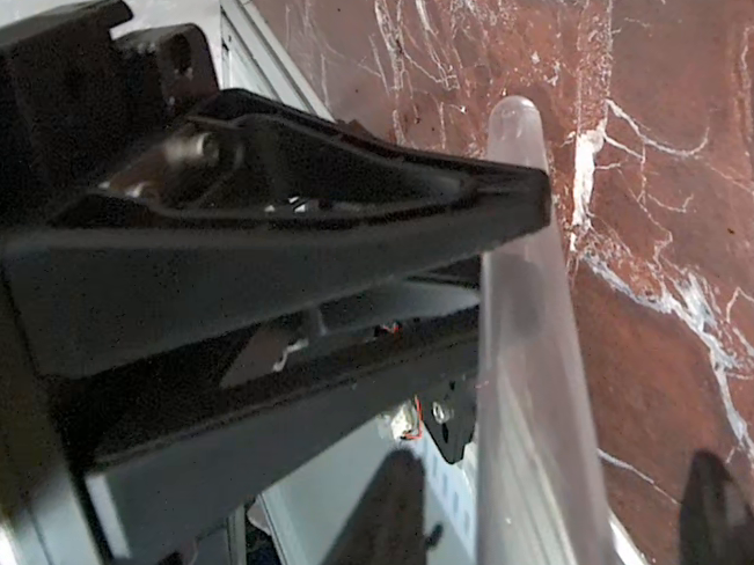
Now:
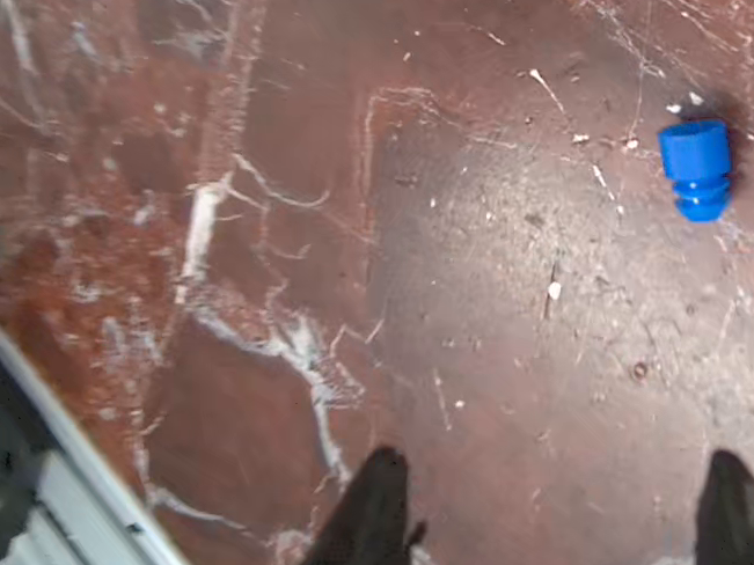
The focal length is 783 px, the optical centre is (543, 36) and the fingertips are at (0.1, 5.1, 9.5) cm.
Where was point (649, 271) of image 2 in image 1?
out of view
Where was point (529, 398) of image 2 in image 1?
out of view
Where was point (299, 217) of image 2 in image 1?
[678, 166]
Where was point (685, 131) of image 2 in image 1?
out of view
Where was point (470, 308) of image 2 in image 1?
out of view
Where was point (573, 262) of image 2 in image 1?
out of view
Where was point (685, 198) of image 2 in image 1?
out of view
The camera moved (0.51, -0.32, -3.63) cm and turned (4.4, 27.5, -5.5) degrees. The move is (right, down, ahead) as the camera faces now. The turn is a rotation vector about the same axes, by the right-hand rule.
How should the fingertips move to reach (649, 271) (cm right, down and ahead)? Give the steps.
In image 1: out of view, so can't triangulate
Estimated depth ~ 20.2 cm
Right of the camera ~ 2.7 cm
Down from the camera ~ 5.6 cm
From the fingertips = (right, down, depth) - fingertips = (2.7, 5.6, 20.2) - (0.1, 5.1, 9.5) = (2.6, 0.5, 10.7) cm
Between the fingers? no
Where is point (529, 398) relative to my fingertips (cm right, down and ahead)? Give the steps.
In image 1: out of view, so can't triangulate
Estimated depth ~ 22.0 cm
Right of the camera ~ -0.4 cm
Down from the camera ~ 9.5 cm
From the fingertips = (right, down, depth) - fingertips = (-0.4, 9.5, 22.0) - (0.1, 5.1, 9.5) = (-0.5, 4.4, 12.5) cm
Between the fingers? no
